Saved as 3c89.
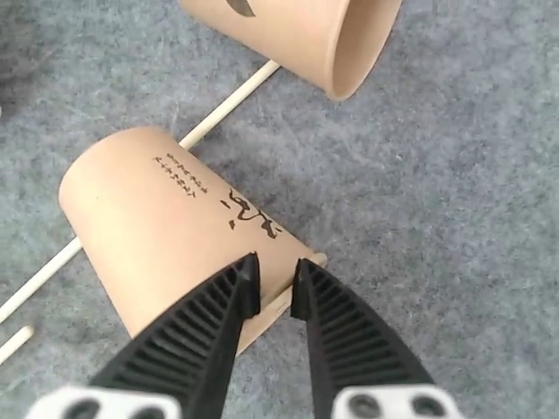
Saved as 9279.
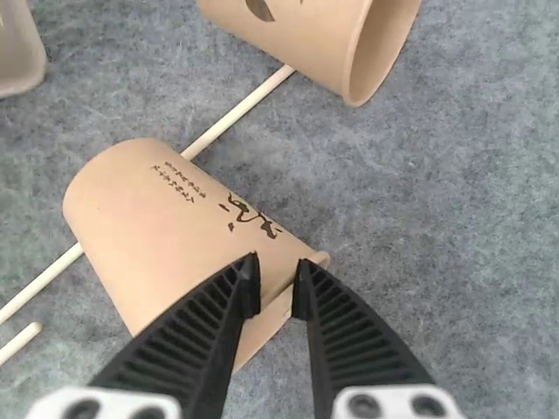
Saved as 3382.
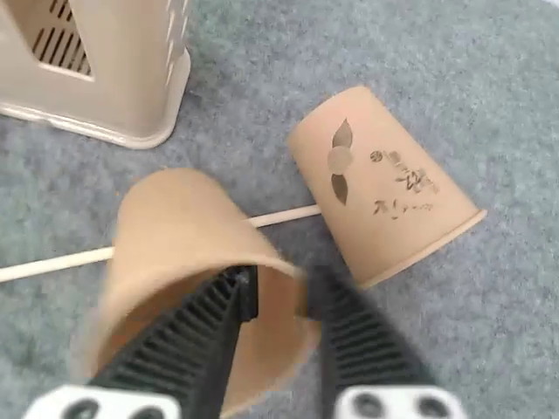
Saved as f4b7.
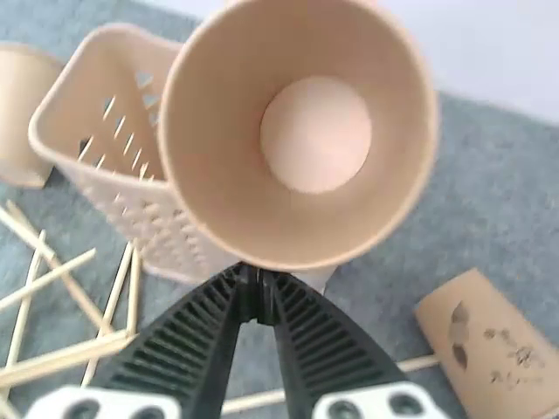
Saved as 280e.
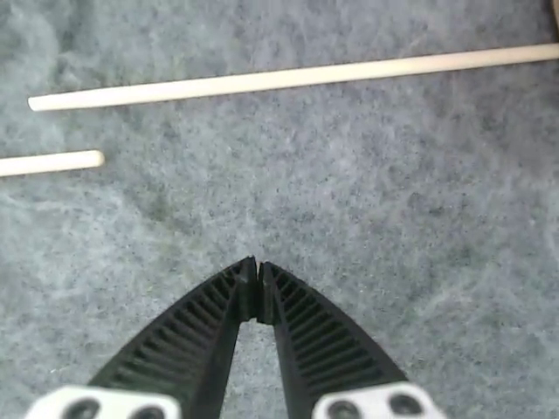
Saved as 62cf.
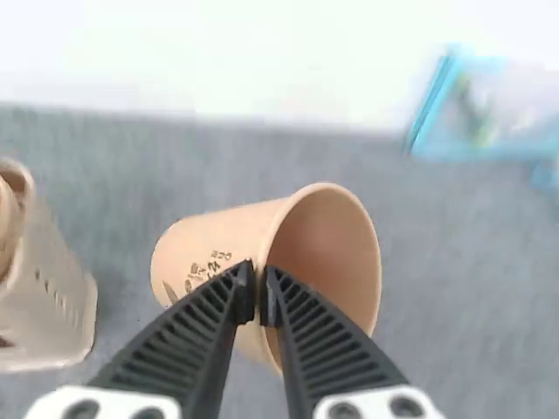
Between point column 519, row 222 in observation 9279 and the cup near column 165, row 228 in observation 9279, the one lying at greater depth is point column 519, row 222 in observation 9279.
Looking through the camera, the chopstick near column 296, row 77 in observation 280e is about 143 millimeters away.
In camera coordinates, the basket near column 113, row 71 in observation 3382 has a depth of 150 millimeters.
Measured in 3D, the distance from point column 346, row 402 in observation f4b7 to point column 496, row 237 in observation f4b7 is 297 millimeters.
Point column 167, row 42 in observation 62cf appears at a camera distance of 368 millimeters.
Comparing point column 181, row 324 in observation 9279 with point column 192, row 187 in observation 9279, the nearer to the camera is point column 181, row 324 in observation 9279.
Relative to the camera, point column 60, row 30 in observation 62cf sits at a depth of 352 millimeters.
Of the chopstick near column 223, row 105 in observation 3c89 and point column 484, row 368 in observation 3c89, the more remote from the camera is the chopstick near column 223, row 105 in observation 3c89.
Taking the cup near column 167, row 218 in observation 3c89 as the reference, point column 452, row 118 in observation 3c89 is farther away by 40 millimeters.
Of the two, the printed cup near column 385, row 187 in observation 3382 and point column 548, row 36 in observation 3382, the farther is point column 548, row 36 in observation 3382.
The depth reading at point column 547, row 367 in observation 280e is 162 millimeters.
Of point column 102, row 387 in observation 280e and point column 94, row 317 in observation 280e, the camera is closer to point column 102, row 387 in observation 280e.
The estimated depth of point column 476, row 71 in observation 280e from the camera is 150 millimeters.
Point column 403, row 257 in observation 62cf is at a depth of 405 millimeters.
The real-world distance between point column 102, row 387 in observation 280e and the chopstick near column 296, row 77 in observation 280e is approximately 112 millimeters.
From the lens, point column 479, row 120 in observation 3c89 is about 173 millimeters away.
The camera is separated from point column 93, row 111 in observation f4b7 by 196 millimeters.
